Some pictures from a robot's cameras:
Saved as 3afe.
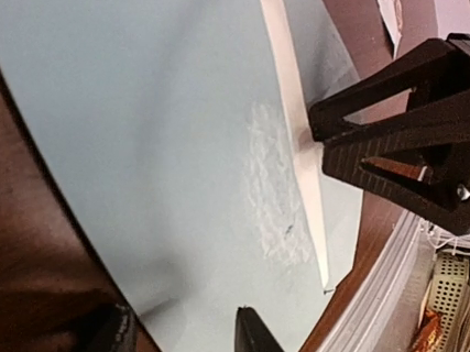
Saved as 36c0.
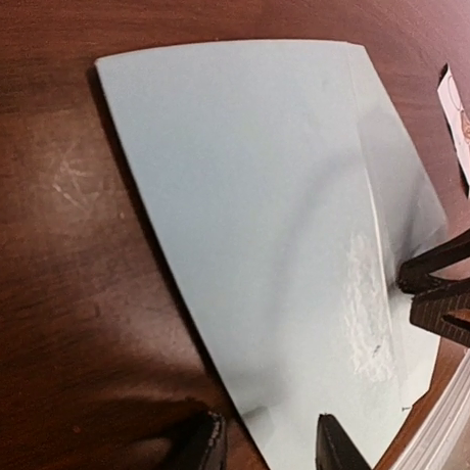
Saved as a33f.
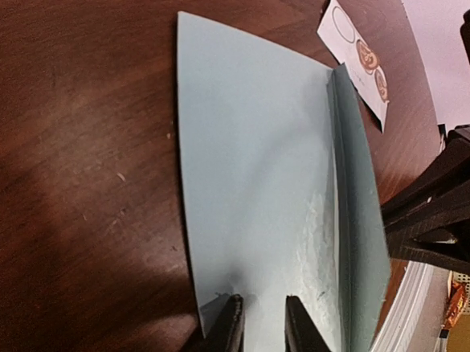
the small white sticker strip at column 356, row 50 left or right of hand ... right
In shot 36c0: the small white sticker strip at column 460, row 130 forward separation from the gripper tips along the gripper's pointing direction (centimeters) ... 22
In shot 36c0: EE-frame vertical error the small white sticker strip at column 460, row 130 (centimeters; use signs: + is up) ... +8
